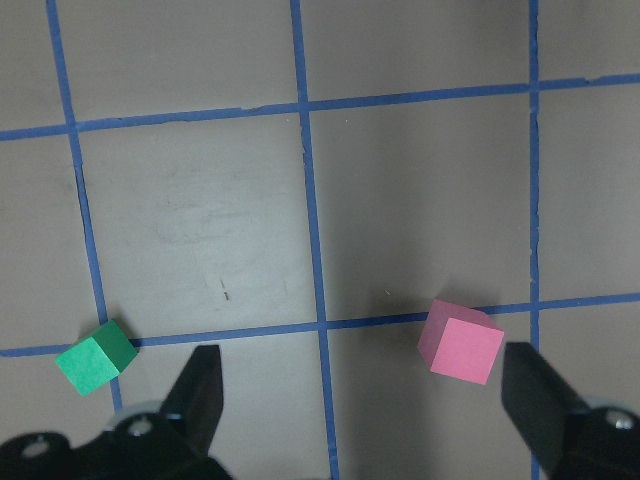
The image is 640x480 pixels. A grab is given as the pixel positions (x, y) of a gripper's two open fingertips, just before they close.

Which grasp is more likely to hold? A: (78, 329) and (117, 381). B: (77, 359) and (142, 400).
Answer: A

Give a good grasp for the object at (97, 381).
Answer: [[70, 332], [136, 372]]

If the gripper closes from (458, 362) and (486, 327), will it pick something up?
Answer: No

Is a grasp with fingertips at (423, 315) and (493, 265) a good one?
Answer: No

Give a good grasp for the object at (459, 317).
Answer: [[419, 358], [495, 319]]

